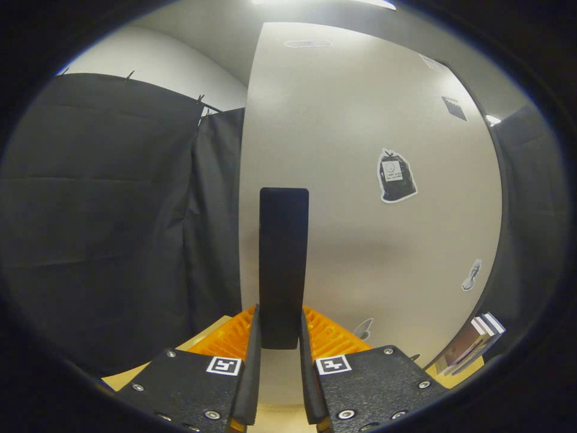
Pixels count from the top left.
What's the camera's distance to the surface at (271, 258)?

The camera is 11.9 cm from the surface at (271, 258).

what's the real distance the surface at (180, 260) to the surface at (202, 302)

Best guess: 30.2 cm.

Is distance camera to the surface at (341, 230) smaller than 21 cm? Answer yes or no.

Yes.

